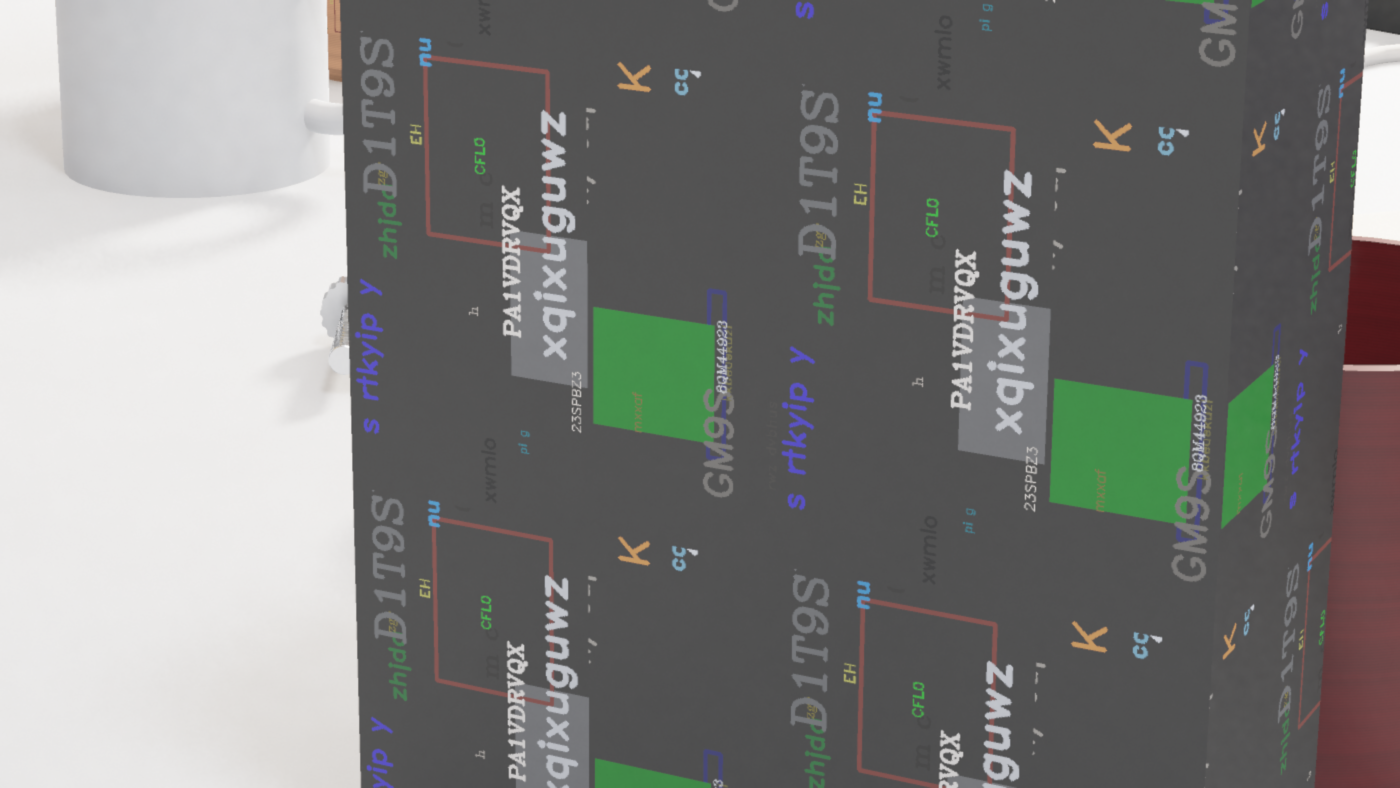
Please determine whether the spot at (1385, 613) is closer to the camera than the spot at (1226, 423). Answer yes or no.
No
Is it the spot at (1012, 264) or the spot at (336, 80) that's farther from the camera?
The spot at (336, 80)
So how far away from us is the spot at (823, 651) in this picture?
Approx. 0.559m
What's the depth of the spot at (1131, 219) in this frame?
Approx. 0.513m
